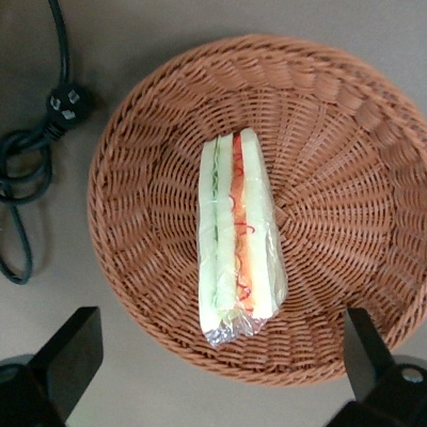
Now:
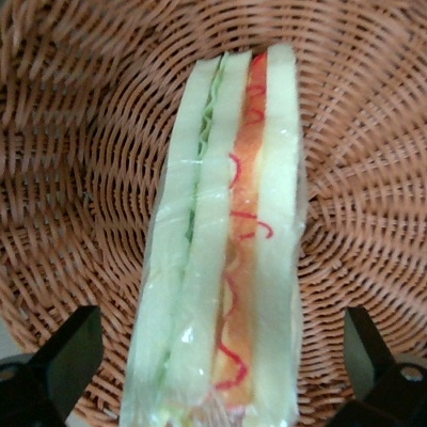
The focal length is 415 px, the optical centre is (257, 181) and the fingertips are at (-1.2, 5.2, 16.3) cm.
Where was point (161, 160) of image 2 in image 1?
[193, 199]
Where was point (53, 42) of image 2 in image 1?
[127, 148]
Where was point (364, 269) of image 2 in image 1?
[321, 240]
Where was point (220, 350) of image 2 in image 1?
[238, 285]
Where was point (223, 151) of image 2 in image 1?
[225, 193]
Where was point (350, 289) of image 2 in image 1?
[316, 254]
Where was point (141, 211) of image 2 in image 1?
[187, 230]
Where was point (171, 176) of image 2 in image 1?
[202, 210]
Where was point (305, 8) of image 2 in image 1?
[258, 103]
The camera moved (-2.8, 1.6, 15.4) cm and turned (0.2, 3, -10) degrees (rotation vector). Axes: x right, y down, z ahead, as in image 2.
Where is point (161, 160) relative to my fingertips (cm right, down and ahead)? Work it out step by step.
Same point in image 1: (193, 199)
Lens distortion: small
With the camera's turn undone = (193, 199) rotated by (-0.2, -3, 10) degrees = (168, 187)
Disparity in y = 187 - 160 = 27 px
Pixels from centre = 187 - 181 = 6 px
Depth = (focal length * move down - pixels from centre * move ahead) / disparity = (415 * 1.6 - 6 * 15.4) / 27 = (664 - 92.4) / 27 = 571.6 / 27 = 21.2 cm
Right of the camera = (x - centre x) * depth / focal length = (161 - 257) * 21.2 / 415 = -4.9 cm
Down from the camera = (y - centre y) * depth / focal length = (160 - 181) * 21.2 / 415 = -1.1 cm
From the fingertips = (right, down, depth) - fingertips = (-4.9, -1.1, 21.2) - (-1.2, 5.2, 16.3) = (-3.7, -6.3, 4.9) cm
Between the fingers? no
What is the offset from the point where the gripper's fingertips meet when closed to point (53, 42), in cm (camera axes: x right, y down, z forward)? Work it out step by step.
Same point in image 1: (127, 148)
Lens distortion: small
With the camera's turn undone = (127, 148) rotated by (-0.2, -3, 10) degrees = (111, 125)
Disparity in y = 125 - 42 = 83 px
Pixels from centre = 125 - 181 = -56 px
Depth = (focal length * move down - pixels from centre * move ahead) / disparity = (415 * 1.6 - (-56) * 15.4) / 83 = (664 - (-862.4)) / 83 = 1526.4 / 83 = 18.4 cm
Right of the camera = (x - centre x) * depth / focal length = (53 - 257) * 18.4 / 415 = -9.0 cm
Down from the camera = (y - centre y) * depth / focal length = (42 - 181) * 18.4 / 415 = -6.2 cm
From the fingertips = (right, down, depth) - fingertips = (-9.0, -6.2, 18.4) - (-1.2, 5.2, 16.3) = (-7.8, -11.4, 2.1) cm
Between the fingers? no
